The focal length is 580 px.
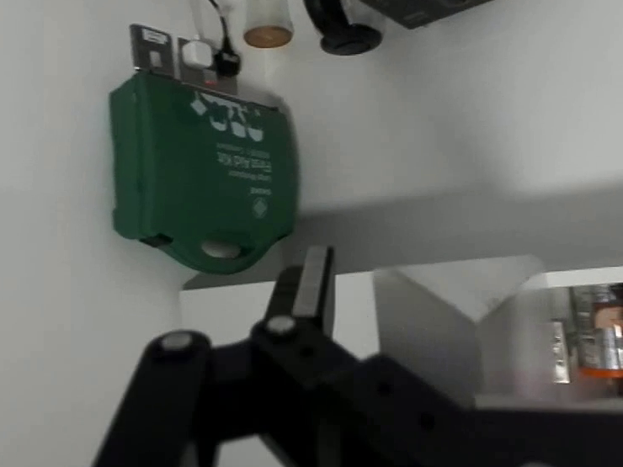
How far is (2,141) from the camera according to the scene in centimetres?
81.2

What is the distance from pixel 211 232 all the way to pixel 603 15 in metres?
0.704

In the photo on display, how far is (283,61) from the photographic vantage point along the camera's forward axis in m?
1.239

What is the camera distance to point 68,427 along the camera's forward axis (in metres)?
0.833

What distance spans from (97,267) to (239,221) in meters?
0.238

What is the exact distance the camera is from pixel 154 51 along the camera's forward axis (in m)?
1.037

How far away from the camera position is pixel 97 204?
2.982 ft

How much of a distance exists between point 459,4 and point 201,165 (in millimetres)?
476

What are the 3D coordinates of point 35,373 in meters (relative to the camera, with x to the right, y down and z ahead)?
(-0.364, 0.186, 0.808)

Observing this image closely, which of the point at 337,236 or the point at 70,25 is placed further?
the point at 337,236

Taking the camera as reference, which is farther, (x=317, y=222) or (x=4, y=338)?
(x=317, y=222)

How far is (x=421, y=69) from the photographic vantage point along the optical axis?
40.61 inches

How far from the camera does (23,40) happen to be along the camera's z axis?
85.3 centimetres

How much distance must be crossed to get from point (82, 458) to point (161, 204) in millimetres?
372

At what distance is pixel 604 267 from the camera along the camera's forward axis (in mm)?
568

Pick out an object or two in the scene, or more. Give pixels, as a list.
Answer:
- door (426,326)

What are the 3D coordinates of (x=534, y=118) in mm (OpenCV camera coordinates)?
(363, -188, 905)

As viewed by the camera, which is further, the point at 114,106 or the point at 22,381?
the point at 114,106
